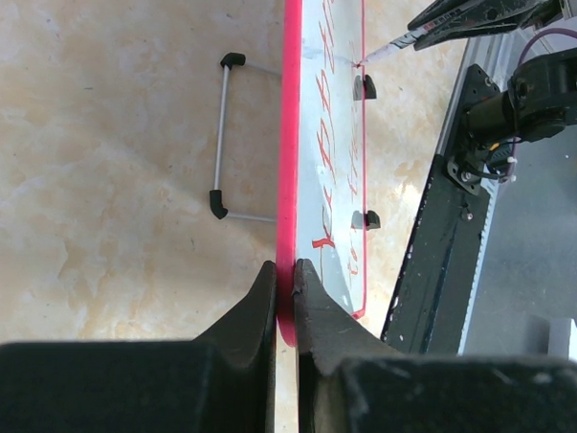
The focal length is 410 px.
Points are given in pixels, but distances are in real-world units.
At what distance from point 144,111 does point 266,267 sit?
257 millimetres

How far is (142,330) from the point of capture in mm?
315

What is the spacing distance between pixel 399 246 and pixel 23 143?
37.9 cm

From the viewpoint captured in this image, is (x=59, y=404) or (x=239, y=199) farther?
(x=239, y=199)

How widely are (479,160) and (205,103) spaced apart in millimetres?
396

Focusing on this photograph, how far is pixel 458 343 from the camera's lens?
50.4 cm

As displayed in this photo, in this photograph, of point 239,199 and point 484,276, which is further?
point 484,276

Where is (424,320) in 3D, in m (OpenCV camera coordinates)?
(0.158, 0.121, 0.482)

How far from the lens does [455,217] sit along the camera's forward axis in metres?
0.540

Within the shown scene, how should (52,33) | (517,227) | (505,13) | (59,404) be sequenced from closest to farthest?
(59,404), (505,13), (52,33), (517,227)

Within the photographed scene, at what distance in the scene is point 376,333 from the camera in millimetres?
443

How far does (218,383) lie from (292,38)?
14.2 centimetres

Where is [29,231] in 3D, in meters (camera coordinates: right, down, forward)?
(-0.180, 0.010, 0.285)

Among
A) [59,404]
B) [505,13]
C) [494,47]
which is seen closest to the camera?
[59,404]

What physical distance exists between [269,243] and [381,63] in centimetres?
28.0

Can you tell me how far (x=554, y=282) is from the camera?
65.0cm

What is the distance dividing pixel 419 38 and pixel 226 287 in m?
0.265

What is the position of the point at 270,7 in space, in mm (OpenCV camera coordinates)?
(-19, -217, 427)

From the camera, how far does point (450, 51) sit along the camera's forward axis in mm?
595

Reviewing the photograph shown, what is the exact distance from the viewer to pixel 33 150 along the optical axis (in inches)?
11.53

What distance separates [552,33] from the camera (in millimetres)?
735

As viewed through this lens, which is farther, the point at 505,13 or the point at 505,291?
the point at 505,291

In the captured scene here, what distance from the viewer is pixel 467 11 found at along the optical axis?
0.303 metres
